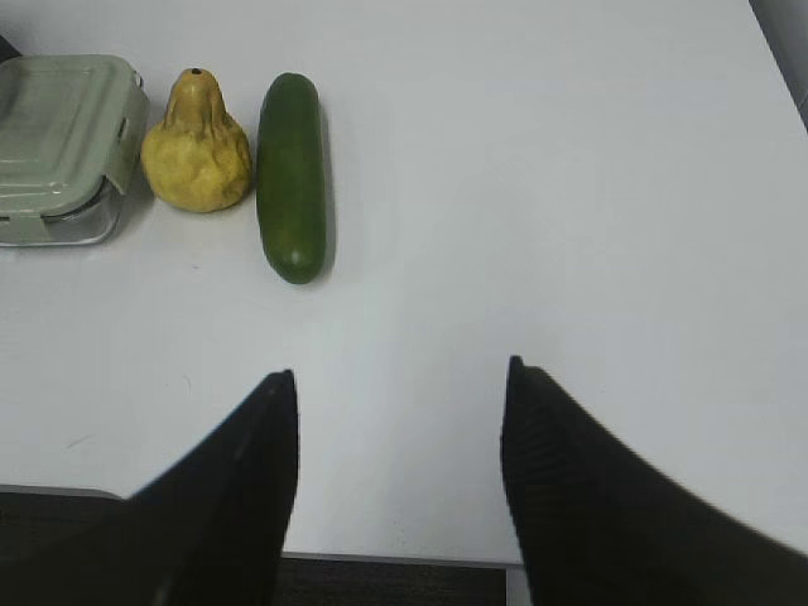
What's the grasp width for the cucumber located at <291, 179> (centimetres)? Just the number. 4.3
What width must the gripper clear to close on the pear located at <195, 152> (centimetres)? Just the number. 6.4
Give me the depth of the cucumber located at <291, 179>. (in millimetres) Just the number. 390
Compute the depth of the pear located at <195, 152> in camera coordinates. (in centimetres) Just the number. 38.1
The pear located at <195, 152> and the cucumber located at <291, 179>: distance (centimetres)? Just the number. 5.9
